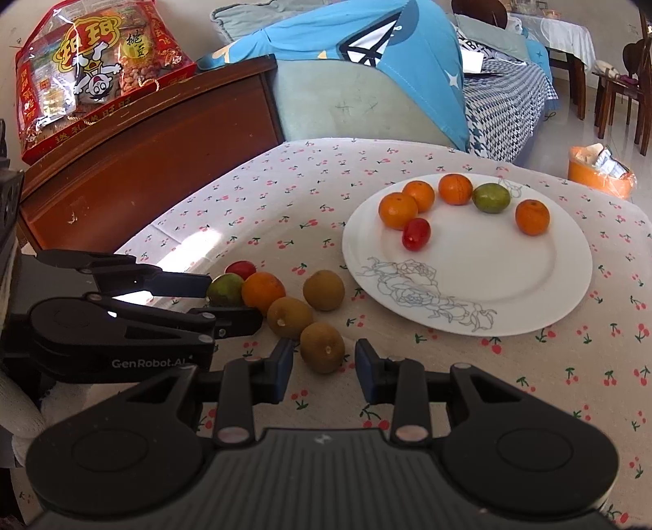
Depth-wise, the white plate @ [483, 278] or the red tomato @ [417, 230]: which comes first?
Should be the white plate.
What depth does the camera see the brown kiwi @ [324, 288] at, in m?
Somewhere near 0.196 m.
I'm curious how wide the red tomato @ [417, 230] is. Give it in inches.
My estimate is 0.8 in.
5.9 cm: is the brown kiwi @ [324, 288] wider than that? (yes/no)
no
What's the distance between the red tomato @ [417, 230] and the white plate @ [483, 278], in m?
~0.061 m
